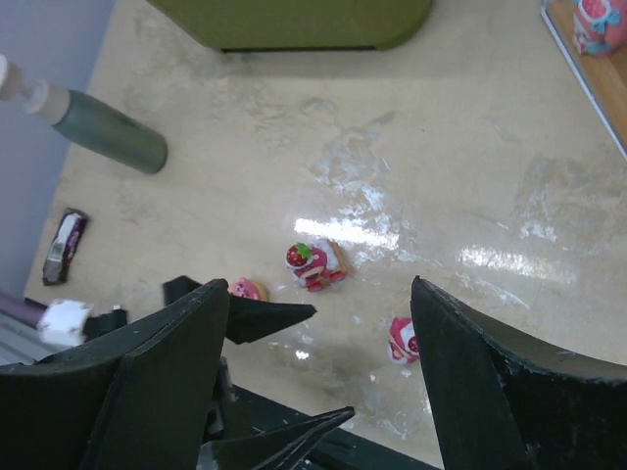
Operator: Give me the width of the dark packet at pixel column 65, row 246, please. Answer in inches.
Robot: 1.4 in.
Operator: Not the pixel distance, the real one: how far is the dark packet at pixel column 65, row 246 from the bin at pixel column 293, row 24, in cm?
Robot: 47.2 cm.
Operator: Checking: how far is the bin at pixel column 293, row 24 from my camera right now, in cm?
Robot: 42.5 cm.
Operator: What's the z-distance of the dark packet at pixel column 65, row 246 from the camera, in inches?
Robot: 23.2 in.
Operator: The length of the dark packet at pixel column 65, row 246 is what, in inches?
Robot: 4.9 in.
